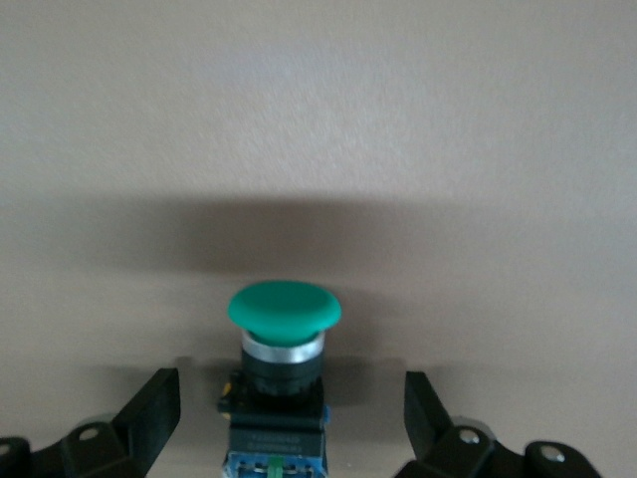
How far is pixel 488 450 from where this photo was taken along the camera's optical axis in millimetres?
99

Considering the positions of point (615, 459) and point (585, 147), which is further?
point (615, 459)

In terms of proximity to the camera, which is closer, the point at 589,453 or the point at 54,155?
the point at 54,155

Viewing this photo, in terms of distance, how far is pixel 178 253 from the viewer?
151 millimetres

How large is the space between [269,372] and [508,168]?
4.59 inches

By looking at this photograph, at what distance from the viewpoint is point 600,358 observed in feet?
0.526

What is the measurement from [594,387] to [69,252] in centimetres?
22.3

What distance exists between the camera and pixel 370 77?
0.142 m

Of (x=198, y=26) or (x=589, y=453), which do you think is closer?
(x=198, y=26)

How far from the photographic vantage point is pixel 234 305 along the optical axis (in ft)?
0.438

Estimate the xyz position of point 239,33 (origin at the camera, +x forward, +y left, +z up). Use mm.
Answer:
(139, 30, 75)

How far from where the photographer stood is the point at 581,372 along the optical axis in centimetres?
16.1

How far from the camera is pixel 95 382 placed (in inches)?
6.21

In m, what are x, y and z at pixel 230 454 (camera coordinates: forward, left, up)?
(0.134, 0.032, -0.075)

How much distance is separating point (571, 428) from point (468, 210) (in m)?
0.107

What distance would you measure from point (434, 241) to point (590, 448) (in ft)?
0.384

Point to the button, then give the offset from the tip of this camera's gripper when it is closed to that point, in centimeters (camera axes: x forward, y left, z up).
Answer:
(284, 310), offset (-3.2, 0.2, 3.6)

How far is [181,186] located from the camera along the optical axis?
0.481 feet
